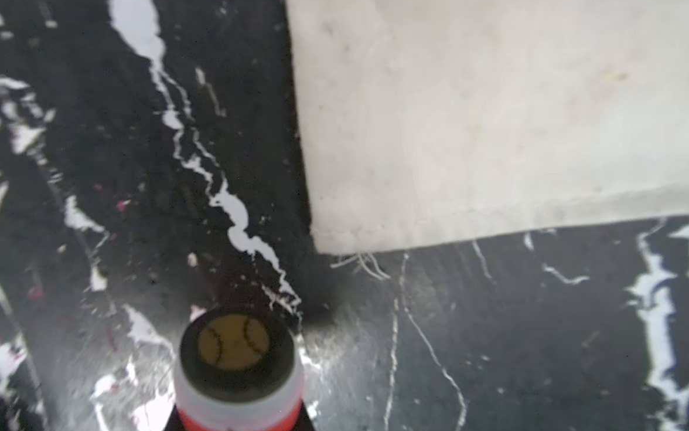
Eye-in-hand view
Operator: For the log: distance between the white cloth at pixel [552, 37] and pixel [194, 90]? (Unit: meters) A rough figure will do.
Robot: Around 0.09 m.
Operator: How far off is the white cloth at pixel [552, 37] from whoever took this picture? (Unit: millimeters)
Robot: Around 103 mm.
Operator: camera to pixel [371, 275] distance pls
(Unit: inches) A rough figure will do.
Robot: Around 5 in.
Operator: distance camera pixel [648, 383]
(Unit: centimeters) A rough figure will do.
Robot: Around 14 cm.
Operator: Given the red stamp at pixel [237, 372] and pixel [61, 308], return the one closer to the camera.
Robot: The red stamp at pixel [237, 372].
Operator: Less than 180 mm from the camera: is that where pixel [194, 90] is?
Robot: Yes.
